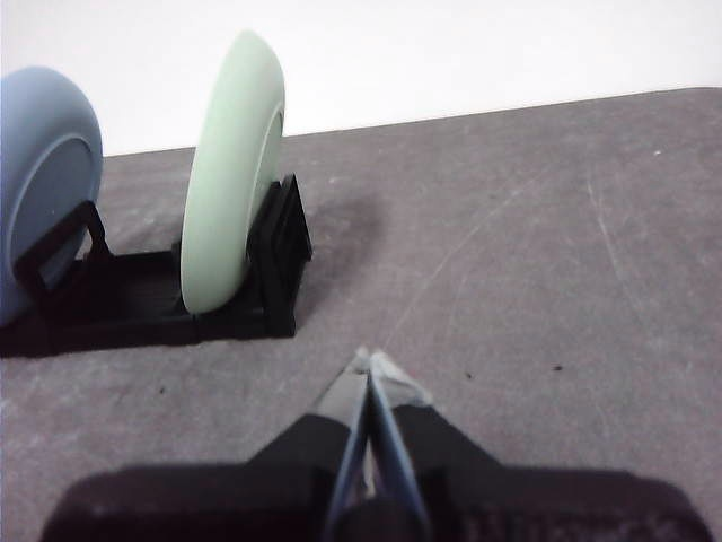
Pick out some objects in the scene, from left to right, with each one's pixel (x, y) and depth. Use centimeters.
- blue plate: [51, 155], 34.6 cm
- green plate: [237, 151], 28.3 cm

